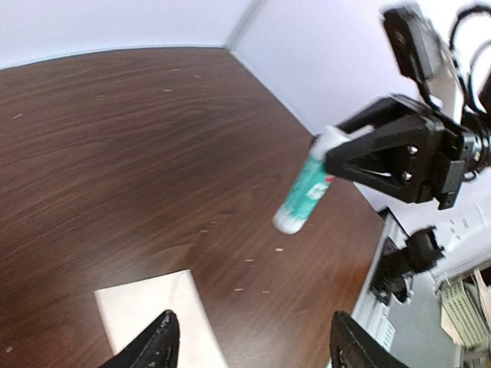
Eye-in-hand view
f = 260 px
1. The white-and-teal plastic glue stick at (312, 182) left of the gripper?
nope
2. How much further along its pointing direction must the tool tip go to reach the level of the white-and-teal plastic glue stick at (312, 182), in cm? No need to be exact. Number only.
10
